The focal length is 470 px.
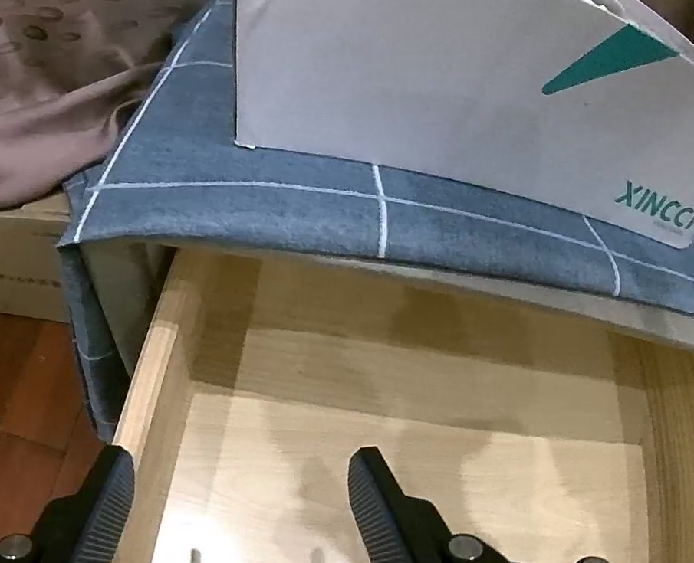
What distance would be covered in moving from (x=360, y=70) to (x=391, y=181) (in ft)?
0.18

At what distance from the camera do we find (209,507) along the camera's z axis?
9.47 inches

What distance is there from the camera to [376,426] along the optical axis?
0.29m

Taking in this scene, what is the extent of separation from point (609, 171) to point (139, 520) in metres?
0.30

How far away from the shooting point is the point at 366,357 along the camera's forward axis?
32.4cm

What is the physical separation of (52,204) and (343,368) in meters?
0.38

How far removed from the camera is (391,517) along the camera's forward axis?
0.09m

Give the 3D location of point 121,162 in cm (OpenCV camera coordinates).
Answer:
(-10.4, -6.0, 20.2)

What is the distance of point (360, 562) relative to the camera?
24.0 centimetres

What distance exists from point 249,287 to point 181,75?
0.519ft

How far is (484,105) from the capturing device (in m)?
0.20

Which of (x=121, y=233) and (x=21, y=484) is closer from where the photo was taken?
(x=121, y=233)

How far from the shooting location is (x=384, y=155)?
0.23 metres

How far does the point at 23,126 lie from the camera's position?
46.2 cm

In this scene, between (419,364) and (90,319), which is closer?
(90,319)

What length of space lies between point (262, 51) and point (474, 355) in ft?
0.84

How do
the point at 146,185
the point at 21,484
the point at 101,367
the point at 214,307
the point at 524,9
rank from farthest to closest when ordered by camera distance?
the point at 21,484 → the point at 214,307 → the point at 101,367 → the point at 146,185 → the point at 524,9

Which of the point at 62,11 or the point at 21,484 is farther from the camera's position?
the point at 21,484

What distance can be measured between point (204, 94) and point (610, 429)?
382 millimetres

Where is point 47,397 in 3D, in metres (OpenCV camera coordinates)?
(-0.412, 0.159, 0.546)

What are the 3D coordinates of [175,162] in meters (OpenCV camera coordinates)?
(-0.078, -0.058, 0.207)

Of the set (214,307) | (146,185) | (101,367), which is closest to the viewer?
(146,185)

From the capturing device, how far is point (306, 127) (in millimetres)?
214
